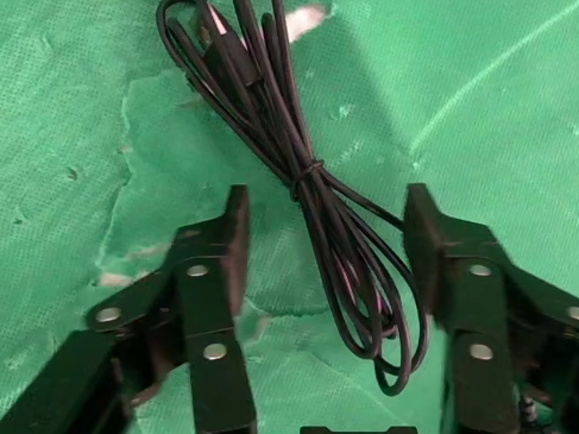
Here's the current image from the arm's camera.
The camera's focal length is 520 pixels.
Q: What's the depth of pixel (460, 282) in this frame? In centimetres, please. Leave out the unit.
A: 11.5
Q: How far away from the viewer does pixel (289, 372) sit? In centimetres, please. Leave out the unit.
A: 16.3
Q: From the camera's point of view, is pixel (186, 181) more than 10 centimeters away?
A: yes
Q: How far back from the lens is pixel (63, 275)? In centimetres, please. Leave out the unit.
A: 15.1
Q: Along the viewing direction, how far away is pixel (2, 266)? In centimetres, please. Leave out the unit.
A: 14.7
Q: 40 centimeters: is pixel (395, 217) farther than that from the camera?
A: no
